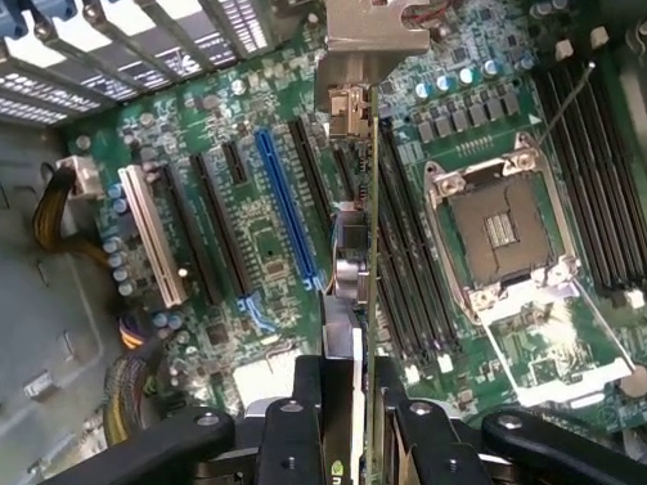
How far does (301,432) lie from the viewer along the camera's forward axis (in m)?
0.098

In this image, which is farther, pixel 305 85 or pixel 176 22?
pixel 305 85

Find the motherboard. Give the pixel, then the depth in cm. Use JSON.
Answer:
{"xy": [210, 318], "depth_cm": 30.9}

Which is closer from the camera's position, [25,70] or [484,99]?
[25,70]

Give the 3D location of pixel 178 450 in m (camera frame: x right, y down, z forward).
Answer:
(-0.027, 0.038, 0.092)

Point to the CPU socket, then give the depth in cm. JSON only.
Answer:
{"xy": [511, 233], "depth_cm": 30.2}

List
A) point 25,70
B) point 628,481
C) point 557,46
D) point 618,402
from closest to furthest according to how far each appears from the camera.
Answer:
1. point 628,481
2. point 25,70
3. point 557,46
4. point 618,402

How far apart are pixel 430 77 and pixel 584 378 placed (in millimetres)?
183

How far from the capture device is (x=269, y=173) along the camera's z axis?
294mm

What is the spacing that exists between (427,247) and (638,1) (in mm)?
167

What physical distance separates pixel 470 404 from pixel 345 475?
0.652 feet

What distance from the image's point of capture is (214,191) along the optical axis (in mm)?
293

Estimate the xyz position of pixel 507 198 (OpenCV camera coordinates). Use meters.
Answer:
(0.108, -0.026, 0.300)

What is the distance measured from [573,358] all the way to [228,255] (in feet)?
0.709

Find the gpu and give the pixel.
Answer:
(354,268)

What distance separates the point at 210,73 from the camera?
0.974ft

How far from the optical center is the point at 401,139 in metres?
0.298

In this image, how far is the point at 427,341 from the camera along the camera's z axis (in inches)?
12.04

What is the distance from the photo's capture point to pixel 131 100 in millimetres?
297

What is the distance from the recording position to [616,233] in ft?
0.993
